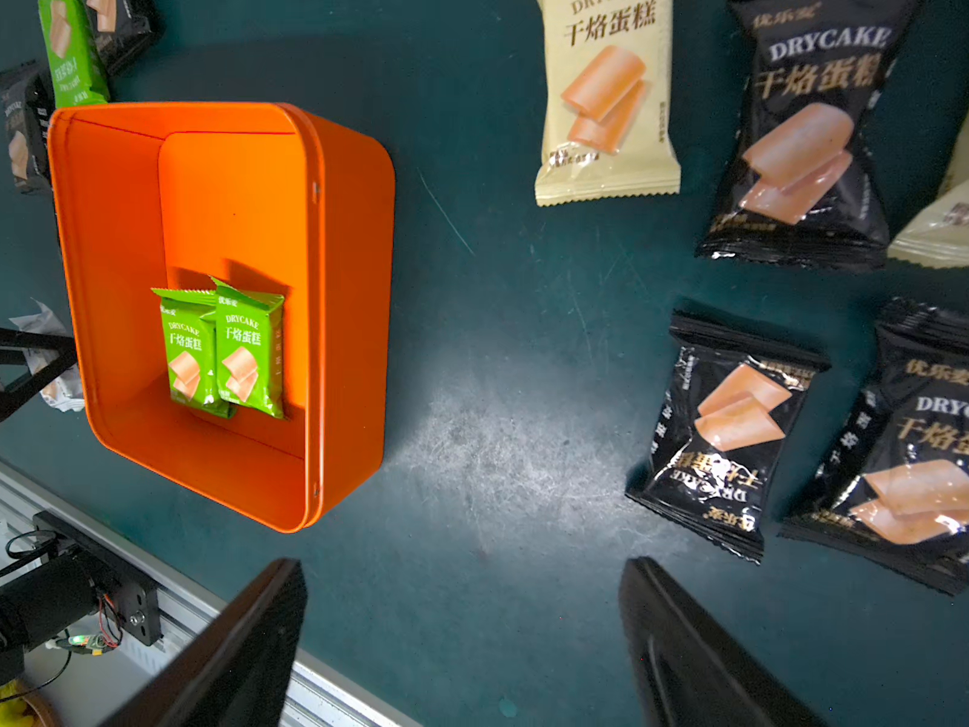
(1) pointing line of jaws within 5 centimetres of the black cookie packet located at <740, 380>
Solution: no
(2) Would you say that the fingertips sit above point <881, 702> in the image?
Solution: yes
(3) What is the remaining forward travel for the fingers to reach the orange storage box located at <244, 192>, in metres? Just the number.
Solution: 0.205
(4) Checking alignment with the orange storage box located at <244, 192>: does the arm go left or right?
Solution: left
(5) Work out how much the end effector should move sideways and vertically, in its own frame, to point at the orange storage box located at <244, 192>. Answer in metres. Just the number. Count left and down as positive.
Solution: [+0.132, -0.060]
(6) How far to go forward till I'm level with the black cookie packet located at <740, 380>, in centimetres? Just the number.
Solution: 7.2
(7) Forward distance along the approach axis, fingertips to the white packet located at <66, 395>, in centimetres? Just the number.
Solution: 21.3
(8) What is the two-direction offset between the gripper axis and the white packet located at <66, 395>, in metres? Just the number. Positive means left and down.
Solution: [+0.310, +0.082]
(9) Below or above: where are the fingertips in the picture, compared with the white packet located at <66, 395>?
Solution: below
